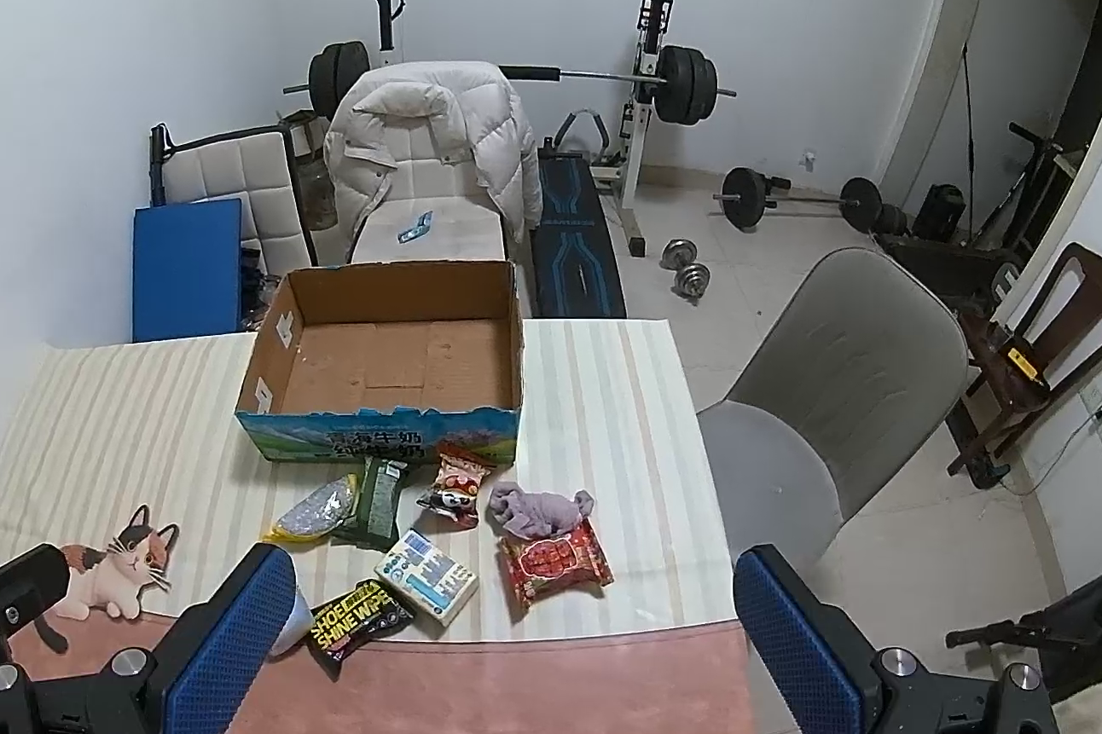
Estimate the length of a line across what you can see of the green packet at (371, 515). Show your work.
Physical size ≈ 10.2 cm
Endpoints: (361, 546), (391, 460)
Size in the image = √((391 − 361)² + (546 − 460)²) = 91 px
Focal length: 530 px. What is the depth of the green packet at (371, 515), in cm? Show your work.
Distance from the camera = focal length × physical size ÷ size in the image = 530 × 10.2 ÷ 91 = 59.4 cm
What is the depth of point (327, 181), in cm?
197.4
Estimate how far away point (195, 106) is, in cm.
113.5
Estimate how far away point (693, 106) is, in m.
1.57
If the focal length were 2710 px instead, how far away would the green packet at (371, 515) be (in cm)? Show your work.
Distance from the camera = focal length × physical size ÷ size in the image = 2710 × 10.2 ÷ 91 = 303.8 cm
